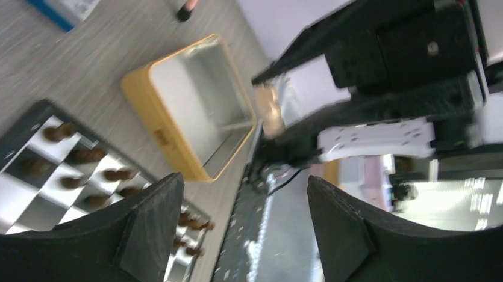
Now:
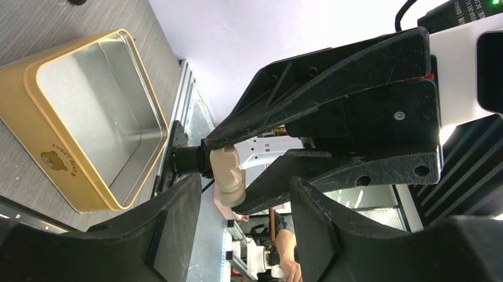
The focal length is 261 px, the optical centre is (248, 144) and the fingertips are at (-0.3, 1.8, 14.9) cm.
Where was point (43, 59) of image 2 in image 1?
[154, 61]
